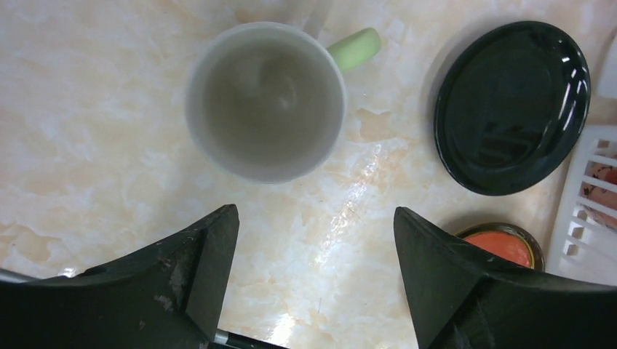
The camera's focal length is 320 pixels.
[INFO] the dark plate @ (x=513, y=105) left/right from fingers: 18.0 cm to the right
[INFO] gap fingertips the dish rack @ (x=581, y=259): 30.0 cm
[INFO] camera-to-dark plate @ (x=513, y=105) distance: 28.1 cm
